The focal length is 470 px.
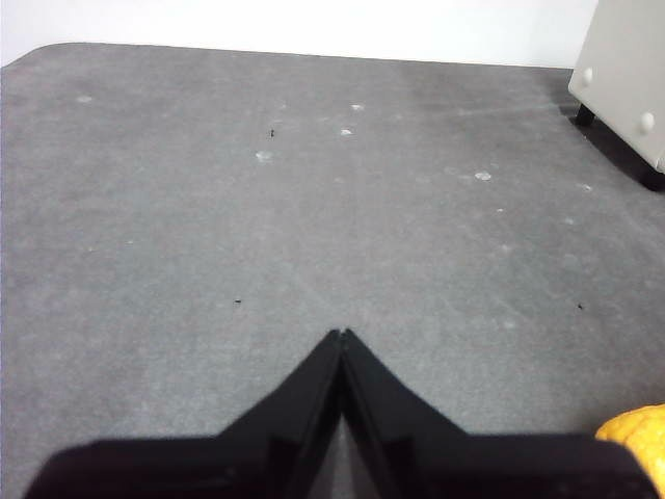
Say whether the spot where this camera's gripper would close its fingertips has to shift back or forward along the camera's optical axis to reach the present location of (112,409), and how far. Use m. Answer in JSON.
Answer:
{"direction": "forward", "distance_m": 0.106}

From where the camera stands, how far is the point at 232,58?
65.9 centimetres

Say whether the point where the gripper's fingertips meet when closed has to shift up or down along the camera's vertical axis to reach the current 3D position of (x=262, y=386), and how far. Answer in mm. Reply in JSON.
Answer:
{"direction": "down", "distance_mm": 41}

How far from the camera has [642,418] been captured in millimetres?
205

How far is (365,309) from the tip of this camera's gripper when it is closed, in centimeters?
16.9

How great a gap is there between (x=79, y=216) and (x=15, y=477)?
0.647 ft

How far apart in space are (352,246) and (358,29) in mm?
474

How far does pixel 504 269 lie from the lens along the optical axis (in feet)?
1.086

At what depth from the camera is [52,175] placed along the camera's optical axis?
0.388 m

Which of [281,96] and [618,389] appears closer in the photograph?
[618,389]

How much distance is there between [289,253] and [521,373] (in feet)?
0.544

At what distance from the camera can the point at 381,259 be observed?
1.088ft

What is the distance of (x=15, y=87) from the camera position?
52.7cm

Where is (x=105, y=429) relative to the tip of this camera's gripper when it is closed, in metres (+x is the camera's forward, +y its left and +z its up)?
(0.097, 0.110, -0.054)

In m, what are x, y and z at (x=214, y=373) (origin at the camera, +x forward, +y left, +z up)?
(0.248, 0.066, -0.065)

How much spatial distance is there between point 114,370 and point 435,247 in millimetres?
221

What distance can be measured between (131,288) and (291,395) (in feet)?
0.766

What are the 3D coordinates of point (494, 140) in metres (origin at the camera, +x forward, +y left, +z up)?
(0.502, -0.163, 0.116)

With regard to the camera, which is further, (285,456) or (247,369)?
(247,369)

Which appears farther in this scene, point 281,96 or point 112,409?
point 281,96

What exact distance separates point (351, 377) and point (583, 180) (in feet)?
1.375

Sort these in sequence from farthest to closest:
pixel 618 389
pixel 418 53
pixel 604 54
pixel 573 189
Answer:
pixel 418 53 → pixel 604 54 → pixel 573 189 → pixel 618 389

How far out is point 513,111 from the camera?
572 mm

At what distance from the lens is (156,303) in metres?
0.285

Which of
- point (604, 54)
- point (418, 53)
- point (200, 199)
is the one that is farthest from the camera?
point (418, 53)

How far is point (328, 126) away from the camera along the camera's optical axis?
504mm

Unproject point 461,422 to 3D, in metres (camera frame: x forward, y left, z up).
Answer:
(0.235, -0.060, -0.086)
